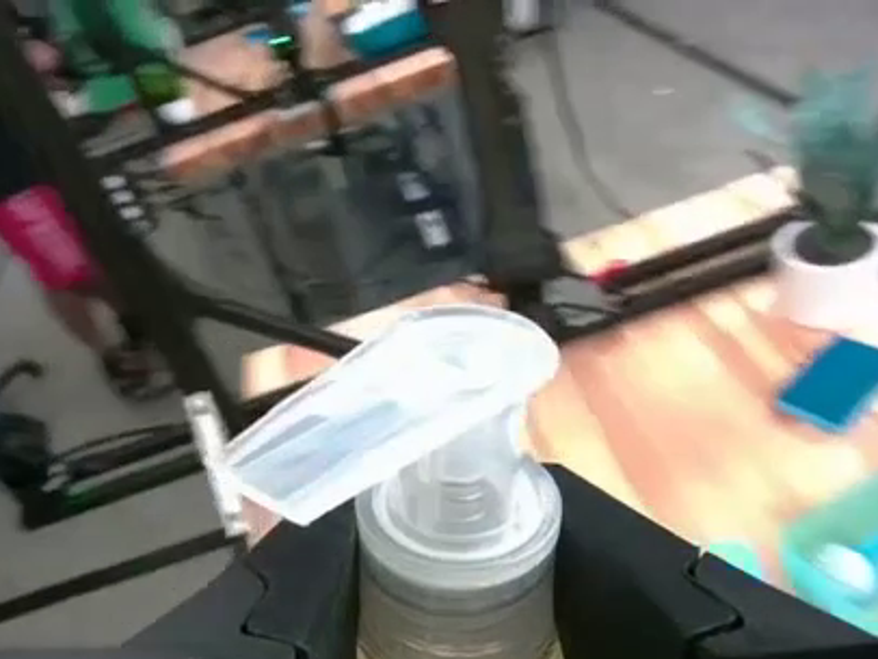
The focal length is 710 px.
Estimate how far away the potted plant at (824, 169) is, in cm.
64.0
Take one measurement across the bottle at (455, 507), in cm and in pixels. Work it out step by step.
Actual size ~ 4.8 cm
Edge pixels: (349, 355), (552, 646)
Size in the image = sqrt((552 - 349)**2 + (646 - 355)**2) = 355 px
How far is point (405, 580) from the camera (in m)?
0.086
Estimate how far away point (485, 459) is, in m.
0.083
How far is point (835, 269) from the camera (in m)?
0.651
